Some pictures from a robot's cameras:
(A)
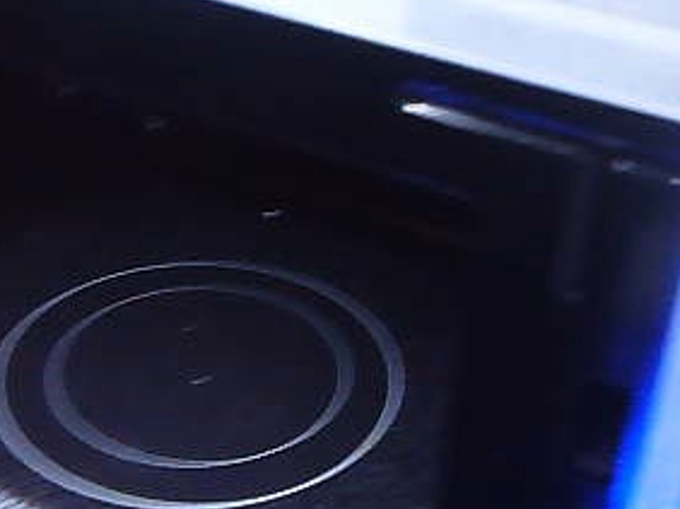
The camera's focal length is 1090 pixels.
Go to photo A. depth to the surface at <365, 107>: 0.204 m
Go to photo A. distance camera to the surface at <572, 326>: 0.206 m
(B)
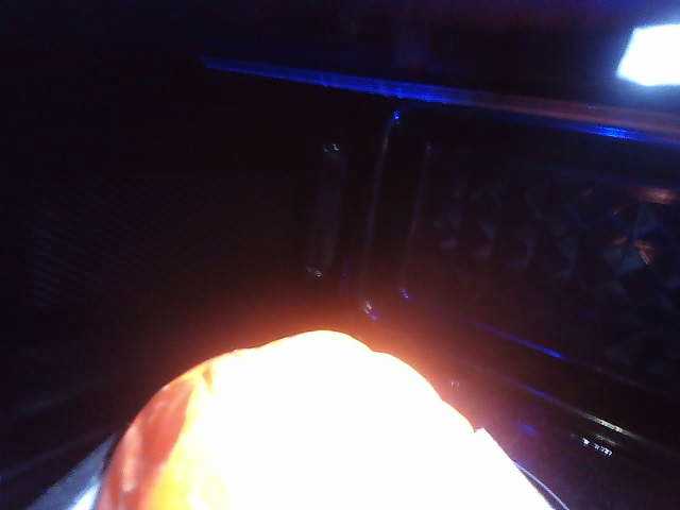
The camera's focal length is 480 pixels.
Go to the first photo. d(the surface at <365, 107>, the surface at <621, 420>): 0.077 m
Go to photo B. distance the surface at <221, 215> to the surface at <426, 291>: 0.189 m
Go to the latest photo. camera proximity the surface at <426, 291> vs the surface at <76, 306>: the surface at <76, 306>
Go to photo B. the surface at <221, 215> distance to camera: 0.289 m
